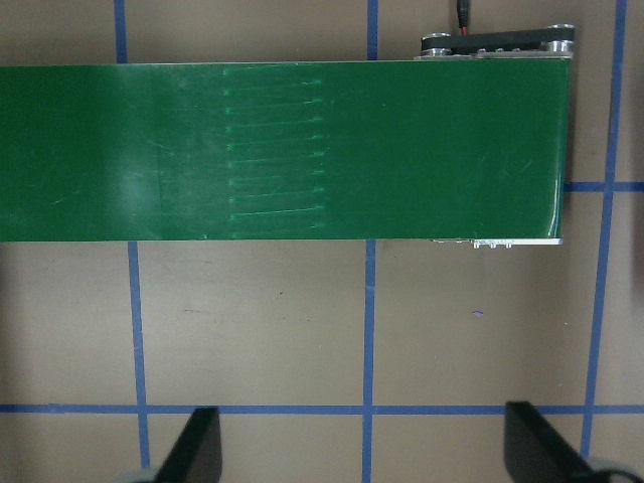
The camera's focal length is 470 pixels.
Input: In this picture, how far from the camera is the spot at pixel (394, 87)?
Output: approx. 0.387 m
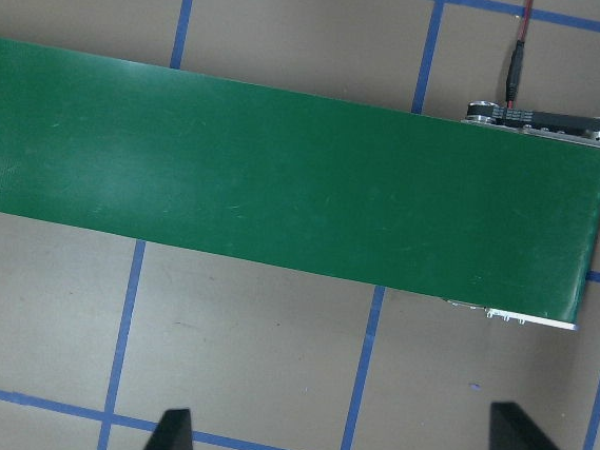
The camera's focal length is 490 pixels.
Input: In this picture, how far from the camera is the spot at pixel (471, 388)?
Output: approx. 0.486 m
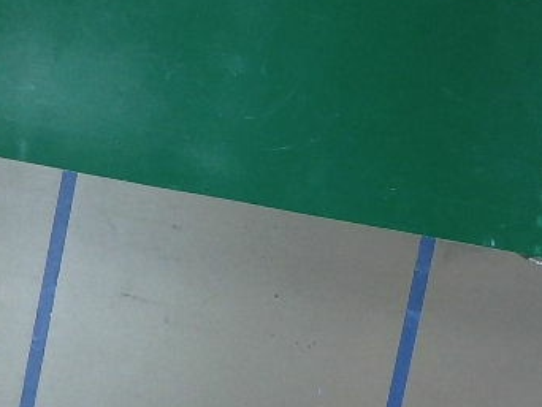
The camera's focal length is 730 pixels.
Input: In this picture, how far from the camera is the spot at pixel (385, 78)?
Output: approx. 0.411 m
